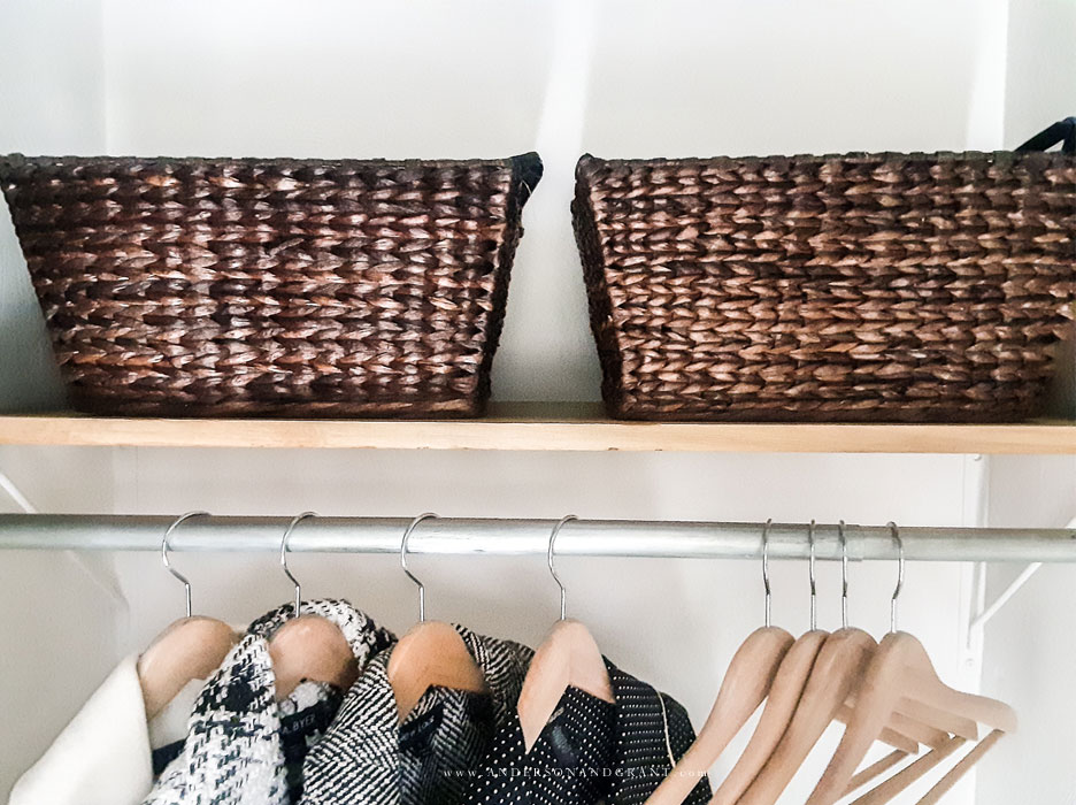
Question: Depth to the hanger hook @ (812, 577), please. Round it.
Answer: 83cm.

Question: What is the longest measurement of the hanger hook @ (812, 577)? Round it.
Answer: 7cm.

